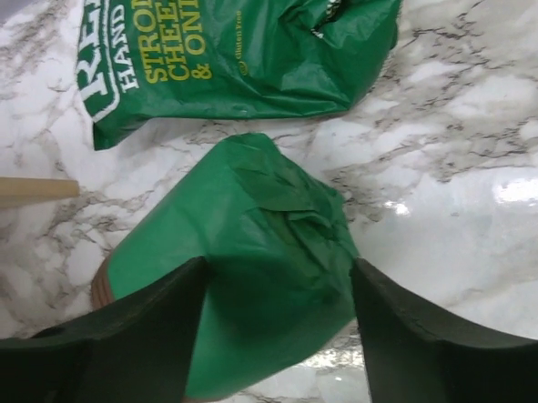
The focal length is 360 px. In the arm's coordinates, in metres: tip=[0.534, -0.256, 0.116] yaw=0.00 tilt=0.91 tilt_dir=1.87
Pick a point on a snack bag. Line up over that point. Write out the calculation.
Snack bag: at (237, 55)
Going straight down, the gripper lands at: (278, 267)
Offset right in the picture ≈ -0.047 m
Offset up in the picture ≈ 0.117 m
Picture right, in the arm's axes = (cos(yaw), sin(yaw)) = (cos(0.00), sin(0.00)) = (1.000, 0.000)
Picture up, in the arm's axes = (-sin(yaw), cos(yaw)) = (0.000, 1.000)
Move = offset right · picture right + offset up · picture up = -0.047 · (1.000, 0.000) + 0.117 · (0.000, 1.000) = (-0.047, 0.117) m
Target = tip + move = (0.534, -0.256) + (-0.047, 0.117) = (0.487, -0.139) m
Distance to move = √((-0.047)² + 0.117²) = 0.126 m
Lined up to begin with (within 0.02 m)? 0.126 ≥ 0.02, so no
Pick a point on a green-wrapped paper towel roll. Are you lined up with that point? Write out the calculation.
Green-wrapped paper towel roll: at (259, 218)
Going straight down, the gripper lands at: (278, 267)
Offset right in the picture ≈ -0.003 m
Offset up in the picture ≈ 0.020 m
Picture right, in the arm's axes = (cos(yaw), sin(yaw)) = (cos(0.00), sin(0.00)) = (1.000, 0.000)
Picture up, in the arm's axes = (-sin(yaw), cos(yaw)) = (0.000, 1.000)
Move = offset right · picture right + offset up · picture up = -0.003 · (1.000, 0.000) + 0.020 · (0.000, 1.000) = (-0.003, 0.020) m
Target = tip + move = (0.534, -0.256) + (-0.003, 0.020) = (0.531, -0.236) m
Distance to move = √((-0.003)² + 0.020²) = 0.02022 m
Lined up (within 0.02 m)? 0.02022 ≥ 0.02, so no
